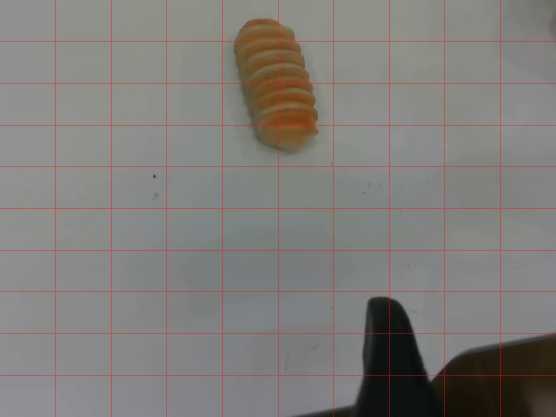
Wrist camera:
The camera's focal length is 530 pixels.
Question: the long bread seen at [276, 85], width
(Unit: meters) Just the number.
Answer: 0.06

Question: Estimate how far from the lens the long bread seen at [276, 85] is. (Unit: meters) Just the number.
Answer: 0.46

